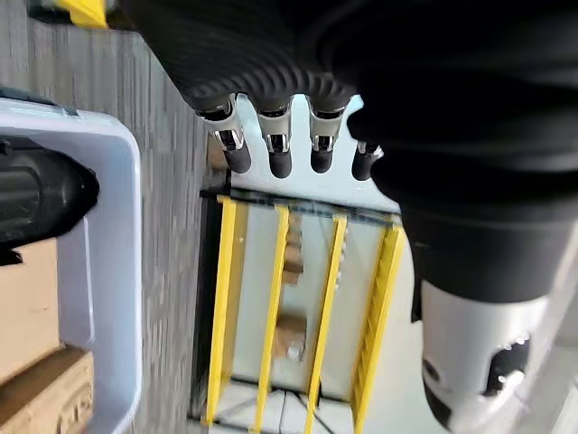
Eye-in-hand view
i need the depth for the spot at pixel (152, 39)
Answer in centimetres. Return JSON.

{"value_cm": 7.4}

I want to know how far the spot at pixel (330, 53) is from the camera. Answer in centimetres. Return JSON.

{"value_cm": 6.1}

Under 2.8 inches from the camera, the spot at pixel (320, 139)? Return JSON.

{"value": false}

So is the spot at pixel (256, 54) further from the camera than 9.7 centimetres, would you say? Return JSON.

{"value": false}

